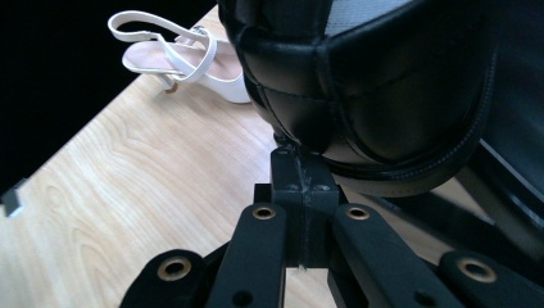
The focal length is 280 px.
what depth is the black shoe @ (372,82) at 7 cm
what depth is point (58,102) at 72 cm
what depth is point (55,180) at 38 cm
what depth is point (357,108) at 7 cm
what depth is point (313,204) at 8 cm
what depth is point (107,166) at 36 cm
